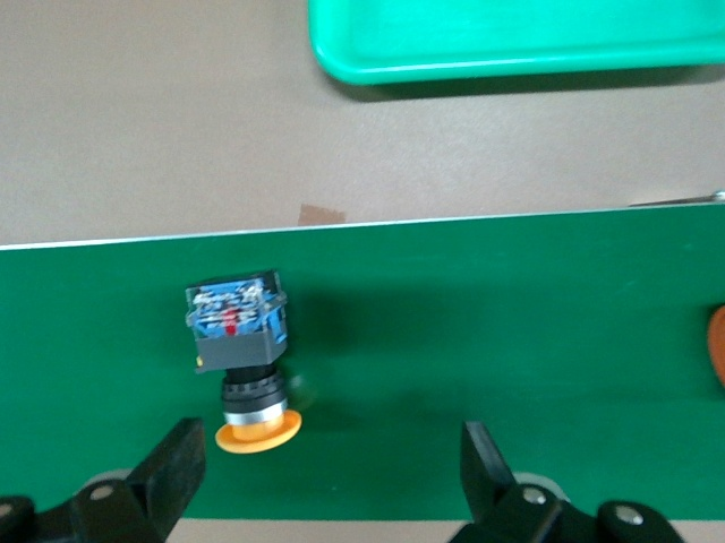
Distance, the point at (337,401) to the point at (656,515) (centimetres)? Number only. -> 14.2
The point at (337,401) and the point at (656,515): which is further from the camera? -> point at (337,401)
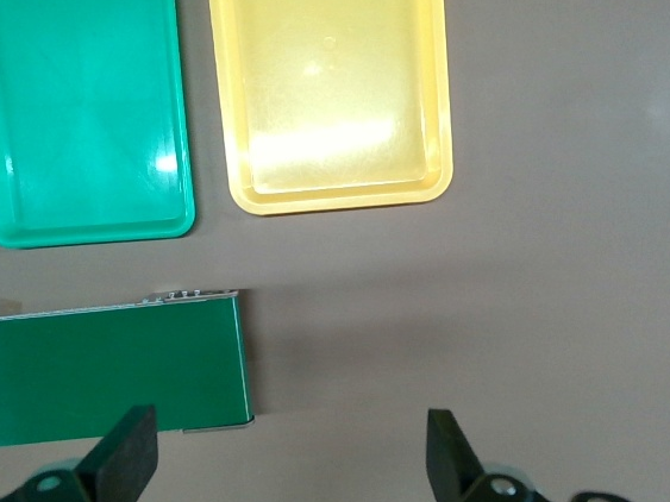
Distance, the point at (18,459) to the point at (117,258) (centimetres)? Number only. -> 30.8
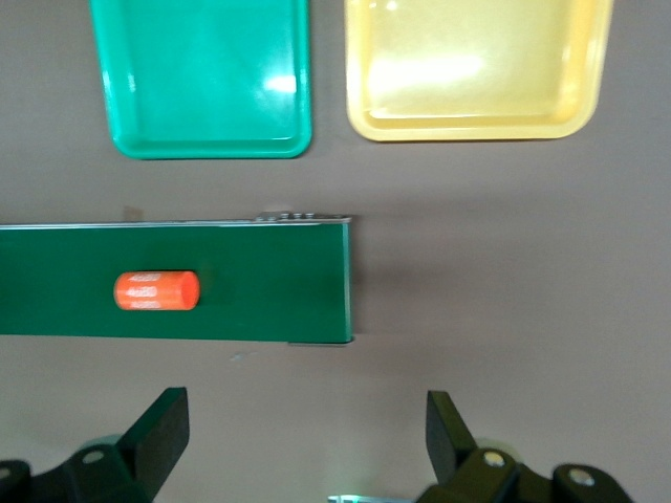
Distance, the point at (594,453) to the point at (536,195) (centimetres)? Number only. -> 39.2
